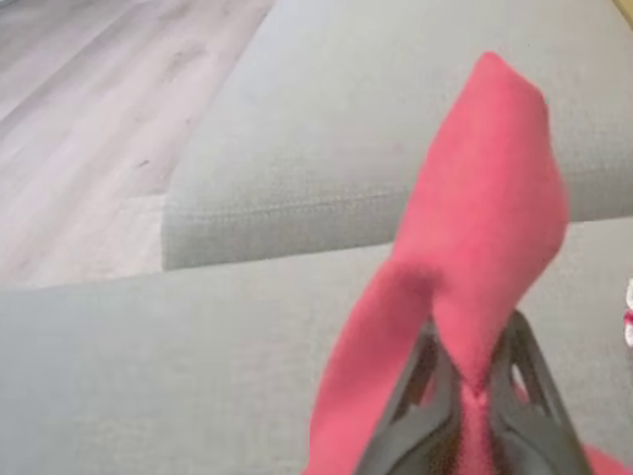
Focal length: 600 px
Determine the distance from point column 229, row 32 to point column 93, row 241. (in meters)
=> Around 1.142 m.
Give me the range from the camera to point column 262, row 360. (in meters)
=> It's 0.366 m away.
Need the closer of point column 93, row 241 and point column 531, row 415 to the camera.
=> Point column 531, row 415, by the look of it.
What distance separates point column 262, row 360 from point column 587, row 85? (in meters)
=> Somewhere around 0.450 m.
How far is point column 219, row 10 from where the picture was taken? (in meters)
=> Maybe 2.461 m.
